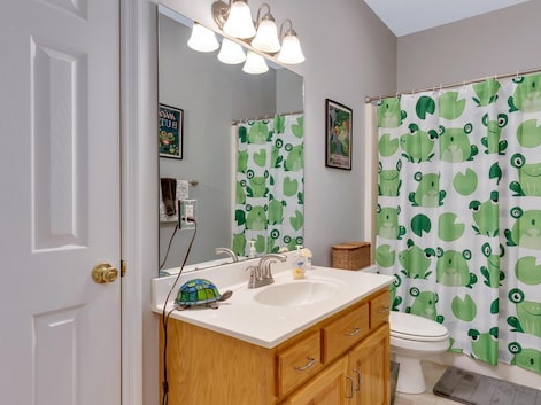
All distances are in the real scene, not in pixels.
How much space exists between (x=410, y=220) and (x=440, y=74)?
4.61 feet

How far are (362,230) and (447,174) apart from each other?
731 mm

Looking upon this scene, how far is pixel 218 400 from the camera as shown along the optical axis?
43.9 inches

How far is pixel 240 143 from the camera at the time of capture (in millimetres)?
1656

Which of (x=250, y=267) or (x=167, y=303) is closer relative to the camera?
(x=167, y=303)

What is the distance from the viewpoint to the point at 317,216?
2.14 meters

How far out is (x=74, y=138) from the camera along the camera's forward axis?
3.70 feet

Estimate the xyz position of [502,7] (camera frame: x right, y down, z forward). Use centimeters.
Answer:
(180, -151, 260)

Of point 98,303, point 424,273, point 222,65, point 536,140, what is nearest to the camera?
point 98,303

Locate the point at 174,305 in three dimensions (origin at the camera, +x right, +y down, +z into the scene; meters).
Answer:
(-0.35, 0.38, 1.30)

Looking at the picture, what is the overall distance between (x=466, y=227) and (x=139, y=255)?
6.59 feet

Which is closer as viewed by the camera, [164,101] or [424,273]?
[164,101]

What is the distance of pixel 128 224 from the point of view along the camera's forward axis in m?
1.23

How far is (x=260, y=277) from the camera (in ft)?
5.25

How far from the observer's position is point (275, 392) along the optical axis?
3.32 ft

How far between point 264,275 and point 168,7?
3.79 feet

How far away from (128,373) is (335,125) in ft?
5.82

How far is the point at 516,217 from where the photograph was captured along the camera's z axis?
6.75ft

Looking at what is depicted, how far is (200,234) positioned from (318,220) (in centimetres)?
90

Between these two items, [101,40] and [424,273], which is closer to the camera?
[101,40]

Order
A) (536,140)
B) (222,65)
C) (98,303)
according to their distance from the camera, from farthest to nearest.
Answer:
(536,140) → (222,65) → (98,303)

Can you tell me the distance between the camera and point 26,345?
102cm

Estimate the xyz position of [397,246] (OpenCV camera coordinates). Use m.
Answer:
(0.95, 0.32, 2.51)
